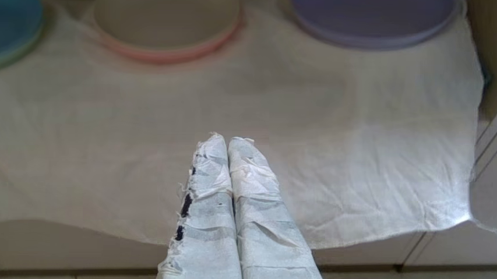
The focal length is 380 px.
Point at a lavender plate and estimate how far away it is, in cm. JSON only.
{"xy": [366, 6], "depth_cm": 51.4}
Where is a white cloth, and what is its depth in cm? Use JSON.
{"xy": [53, 138], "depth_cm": 45.1}
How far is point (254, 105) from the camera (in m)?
0.451
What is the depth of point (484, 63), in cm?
46.2
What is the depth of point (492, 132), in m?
0.470
